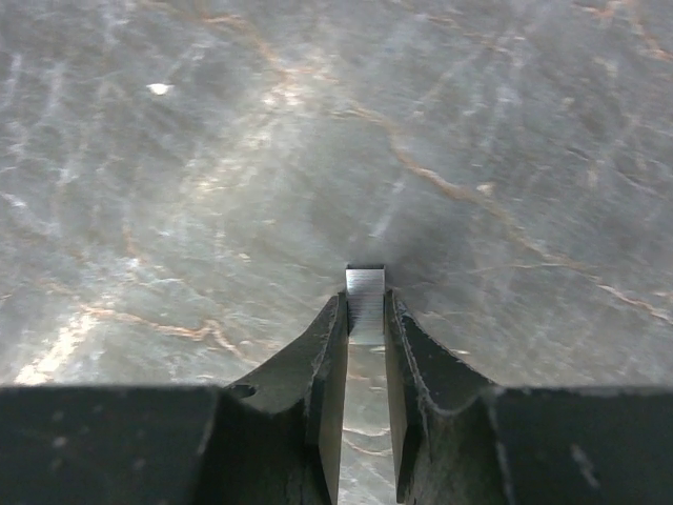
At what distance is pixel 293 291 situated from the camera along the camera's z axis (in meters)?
0.156

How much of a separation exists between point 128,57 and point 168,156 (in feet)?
0.102

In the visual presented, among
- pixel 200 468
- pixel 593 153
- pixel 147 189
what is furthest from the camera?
pixel 147 189

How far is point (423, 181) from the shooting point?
14.0cm

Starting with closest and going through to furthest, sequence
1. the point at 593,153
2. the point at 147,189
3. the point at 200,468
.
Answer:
the point at 200,468 → the point at 593,153 → the point at 147,189

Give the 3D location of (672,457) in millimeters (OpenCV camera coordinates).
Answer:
(23, 14, 29)

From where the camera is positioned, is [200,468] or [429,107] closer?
[200,468]

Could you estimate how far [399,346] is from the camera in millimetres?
99

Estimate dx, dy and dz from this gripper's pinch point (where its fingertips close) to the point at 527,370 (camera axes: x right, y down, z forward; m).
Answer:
(0.056, 0.024, 0.002)

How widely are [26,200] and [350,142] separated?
111mm

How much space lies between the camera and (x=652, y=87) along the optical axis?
124 millimetres

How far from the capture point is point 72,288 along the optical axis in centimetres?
16.7

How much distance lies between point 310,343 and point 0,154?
0.425ft

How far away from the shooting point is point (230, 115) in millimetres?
143

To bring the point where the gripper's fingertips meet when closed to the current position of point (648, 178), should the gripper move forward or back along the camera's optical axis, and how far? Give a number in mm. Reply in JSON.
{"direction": "back", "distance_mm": 19}

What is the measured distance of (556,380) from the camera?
15.1 centimetres

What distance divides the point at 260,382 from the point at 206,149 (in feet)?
0.298

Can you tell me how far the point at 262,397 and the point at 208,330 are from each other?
0.099 metres

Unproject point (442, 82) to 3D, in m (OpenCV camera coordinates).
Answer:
(0.031, -0.050, 0.132)

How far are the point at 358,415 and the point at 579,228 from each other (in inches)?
3.92

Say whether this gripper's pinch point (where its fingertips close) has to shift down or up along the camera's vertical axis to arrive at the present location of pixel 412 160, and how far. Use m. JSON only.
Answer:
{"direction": "up", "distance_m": 0.046}

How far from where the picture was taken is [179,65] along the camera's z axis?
142 millimetres

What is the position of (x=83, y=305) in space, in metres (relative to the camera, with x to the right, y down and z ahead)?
(-0.089, 0.019, 0.168)

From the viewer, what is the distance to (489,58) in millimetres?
128

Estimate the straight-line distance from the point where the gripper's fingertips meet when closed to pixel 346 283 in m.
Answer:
0.010

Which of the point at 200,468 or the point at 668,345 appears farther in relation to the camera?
the point at 668,345
